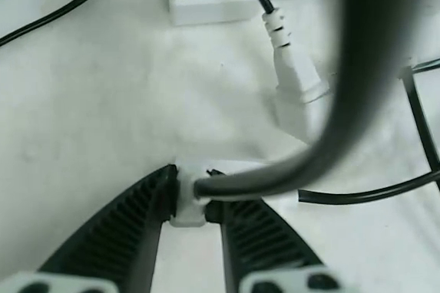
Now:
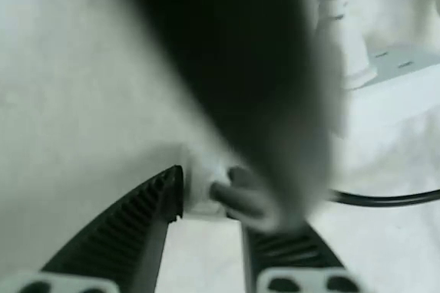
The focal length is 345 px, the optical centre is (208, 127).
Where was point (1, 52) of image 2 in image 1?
[27, 125]
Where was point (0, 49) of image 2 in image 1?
[26, 123]
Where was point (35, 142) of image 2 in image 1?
[57, 195]
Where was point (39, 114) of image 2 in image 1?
[59, 171]
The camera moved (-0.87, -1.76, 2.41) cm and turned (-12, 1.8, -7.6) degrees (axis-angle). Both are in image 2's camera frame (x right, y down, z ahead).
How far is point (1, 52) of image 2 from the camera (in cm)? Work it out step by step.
In image 1: (27, 125)
Lens distortion: small
With the camera's turn undone = (27, 125) rotated by (12, -1.8, 7.6) degrees = (14, 25)
Disparity in y = 25 − 52 = -27 px
Pixels from centre = 25 − 127 = -102 px
Depth = (focal length × move down − pixels from centre × move ahead) ÷ disparity = (345 × (-1.76) − (-102) × 2.41) ÷ (-27) = (-607.2 − (-245.82)) ÷ (-27) = -361.38 ÷ (-27) = 13.4 cm
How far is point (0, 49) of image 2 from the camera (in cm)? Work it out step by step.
In image 1: (26, 123)
Lens distortion: small
With the camera's turn undone = (26, 123) rotated by (12, -1.8, 7.6) degrees = (13, 23)
Disparity in y = 23 − 49 = -26 px
Pixels from centre = 23 − 127 = -104 px
Depth = (focal length × move down − pixels from centre × move ahead) ÷ disparity = (345 × (-1.76) − (-104) × 2.41) ÷ (-26) = (-607.2 − (-250.64)) ÷ (-26) = -356.56 ÷ (-26) = 13.7 cm
